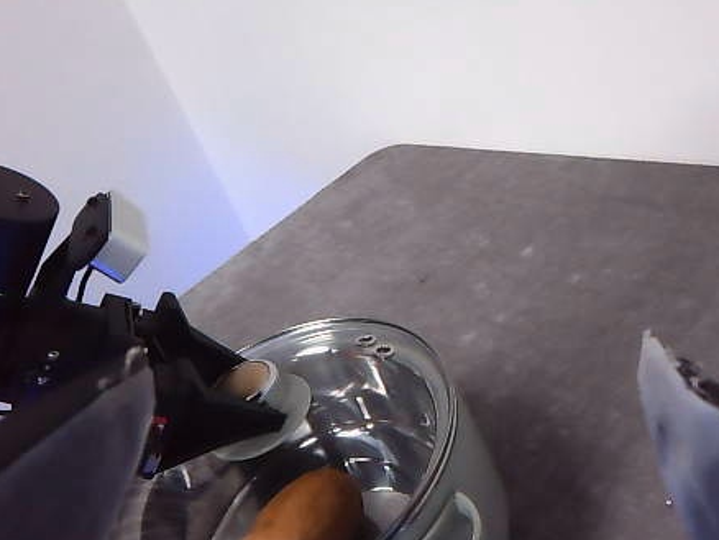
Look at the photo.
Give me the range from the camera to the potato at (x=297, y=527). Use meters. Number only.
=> 0.477
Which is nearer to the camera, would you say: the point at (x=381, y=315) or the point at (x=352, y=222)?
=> point at (x=381, y=315)
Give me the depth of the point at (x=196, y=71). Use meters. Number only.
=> 1.513
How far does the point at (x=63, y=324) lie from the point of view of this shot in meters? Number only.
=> 0.410
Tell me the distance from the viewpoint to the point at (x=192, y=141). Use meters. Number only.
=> 1.690
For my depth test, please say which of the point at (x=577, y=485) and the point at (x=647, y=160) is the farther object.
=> point at (x=647, y=160)
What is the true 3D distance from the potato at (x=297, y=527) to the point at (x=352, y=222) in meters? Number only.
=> 0.576
